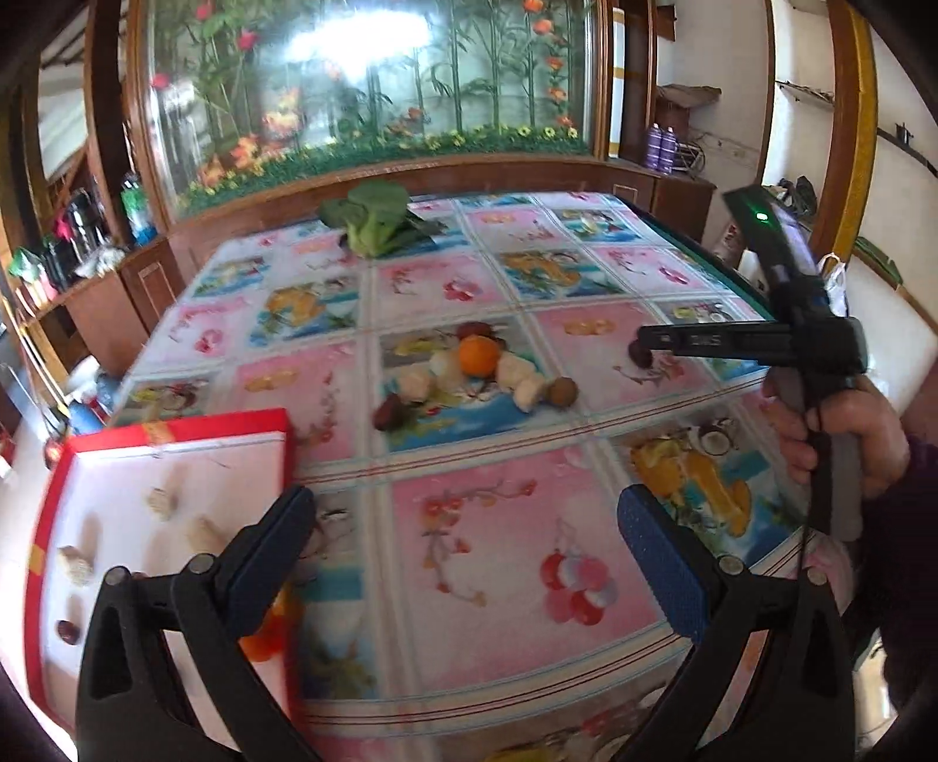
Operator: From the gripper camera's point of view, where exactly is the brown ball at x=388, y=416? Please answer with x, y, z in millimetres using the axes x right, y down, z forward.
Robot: -50, 20, 234
